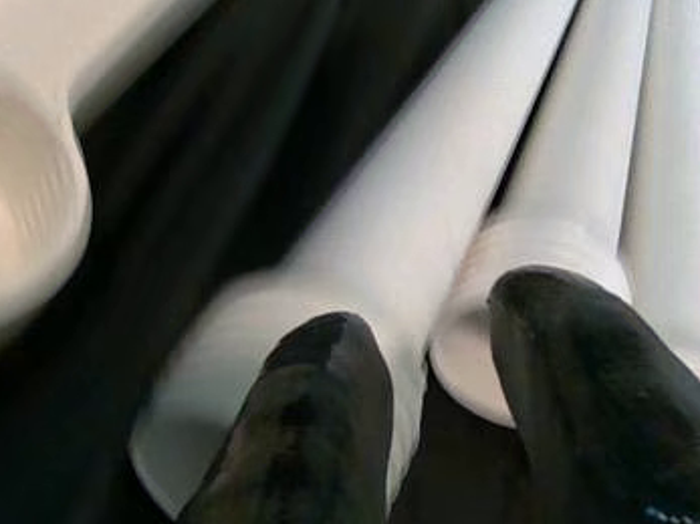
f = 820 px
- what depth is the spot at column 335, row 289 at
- 15.0 centimetres.
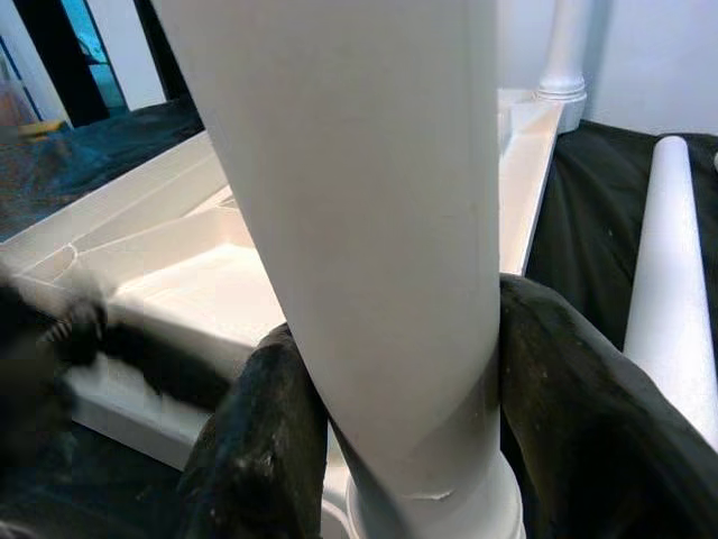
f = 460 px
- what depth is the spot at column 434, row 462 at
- 7.5 centimetres.
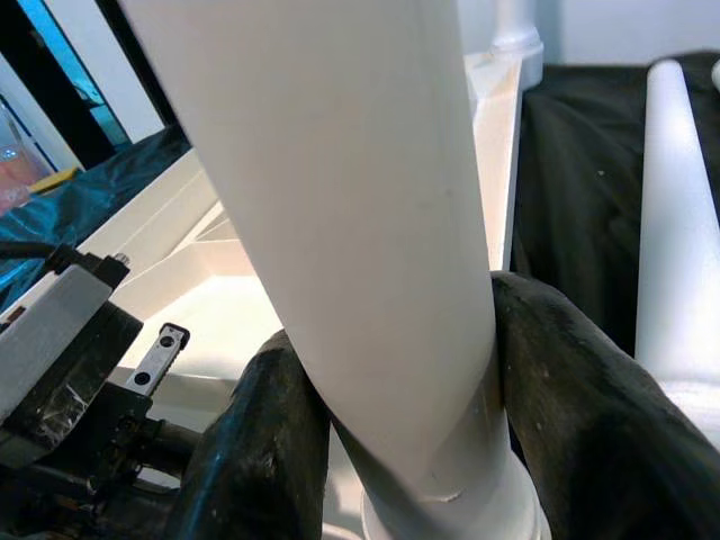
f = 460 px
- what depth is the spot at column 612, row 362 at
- 6.1 centimetres.
